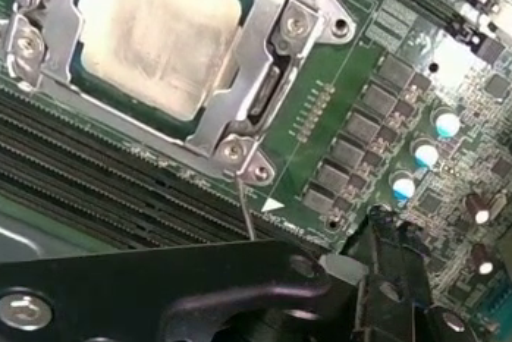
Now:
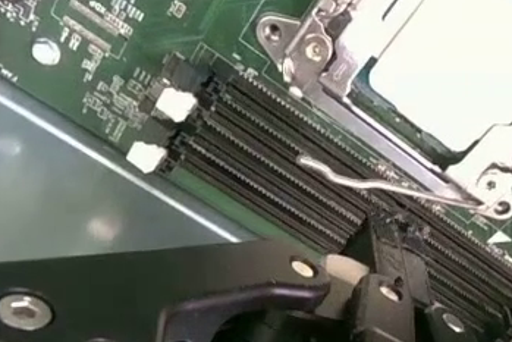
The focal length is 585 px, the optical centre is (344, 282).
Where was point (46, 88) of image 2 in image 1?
out of view
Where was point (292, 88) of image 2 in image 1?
[22, 83]
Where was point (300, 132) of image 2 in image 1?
[46, 125]
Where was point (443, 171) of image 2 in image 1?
[185, 143]
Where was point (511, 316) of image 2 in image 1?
hidden
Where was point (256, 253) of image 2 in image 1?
on the gripper
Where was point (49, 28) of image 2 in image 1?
out of view
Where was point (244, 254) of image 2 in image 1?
on the gripper
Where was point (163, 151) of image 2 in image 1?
out of view
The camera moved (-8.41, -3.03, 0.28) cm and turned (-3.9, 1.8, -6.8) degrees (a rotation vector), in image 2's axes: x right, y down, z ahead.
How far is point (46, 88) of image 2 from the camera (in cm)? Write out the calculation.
Same point in image 1: out of view, so can't triangulate
Estimated depth ≈ 18.1 cm
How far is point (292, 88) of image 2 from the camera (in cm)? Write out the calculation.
Same point in image 1: (22, 83)
Lens distortion: small
Corrected for the turn = (22, 83) rotated by (3.9, -1.8, 6.8) degrees = (18, -7)
Disparity in x = 18 - 292 = -274 px
Pixels from centre = 18 - 344 = -326 px
Depth = (focal length · move right - pixels from centre · move ahead) / disparity = (585 · (-8.41) - (-326) · 0.28) / (-274) = (-4919.85 - (-91.28)) / (-274) = -4828.57 / (-274) = 17.6 cm
